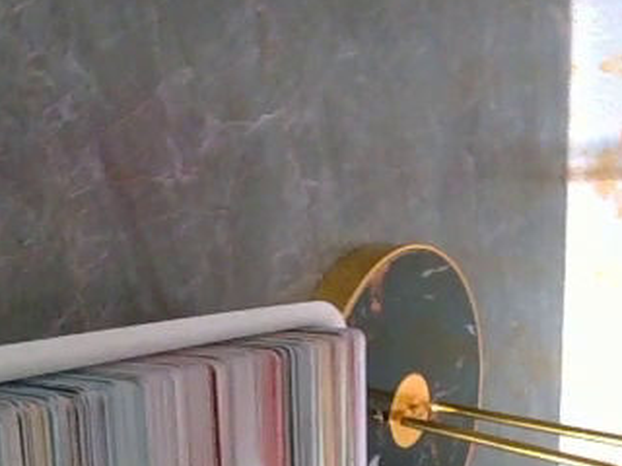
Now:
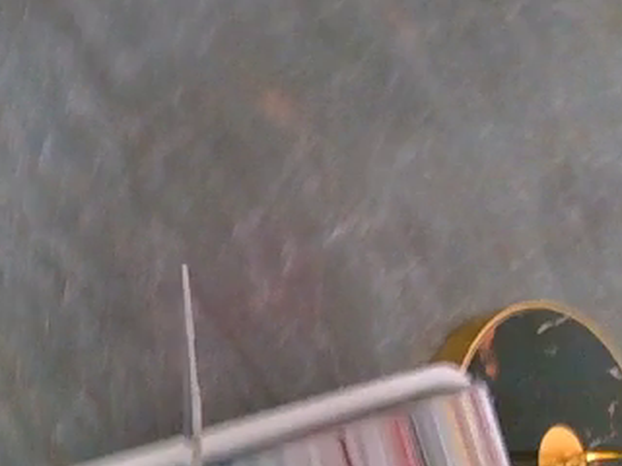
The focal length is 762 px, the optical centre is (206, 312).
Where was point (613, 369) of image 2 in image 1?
[470, 326]
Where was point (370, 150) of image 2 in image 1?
[314, 35]
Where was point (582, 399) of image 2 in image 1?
[439, 349]
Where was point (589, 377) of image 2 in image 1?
[450, 329]
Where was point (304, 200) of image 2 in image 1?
[238, 73]
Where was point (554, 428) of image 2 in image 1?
[413, 374]
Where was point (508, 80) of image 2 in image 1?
[452, 2]
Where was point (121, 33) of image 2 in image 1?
out of view
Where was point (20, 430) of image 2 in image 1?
out of view
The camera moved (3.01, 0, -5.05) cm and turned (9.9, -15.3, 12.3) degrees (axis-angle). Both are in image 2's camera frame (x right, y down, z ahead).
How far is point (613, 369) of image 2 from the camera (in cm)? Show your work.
Same point in image 1: (470, 326)
Lens distortion: small
With the camera's turn undone = (470, 326) rotated by (-9.9, 15.3, -12.3) degrees = (744, 380)
Disparity in x = 744 - 613 = 131 px
Pixels from centre = 744 - 206 = 538 px
Depth = (focal length × move right - pixels from centre × move ahead) / disparity = (762 × 3.01 - 538 × (-5.05)) / 131 = (2293.62 - (-2716.9)) / 131 = 5010.52 / 131 = 38.2 cm
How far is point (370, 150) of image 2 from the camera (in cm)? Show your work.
Same point in image 1: (314, 35)
Lens distortion: small
With the camera's turn undone = (314, 35) rotated by (-9.9, 15.3, -12.3) degrees = (472, 125)
Disparity in x = 472 - 370 = 102 px
Pixels from centre = 472 - 206 = 266 px
Depth = (focal length × move right - pixels from centre × move ahead) / disparity = (762 × 3.01 - 266 × (-5.05)) / 102 = (2293.62 - (-1343.3)) / 102 = 3636.92 / 102 = 35.7 cm
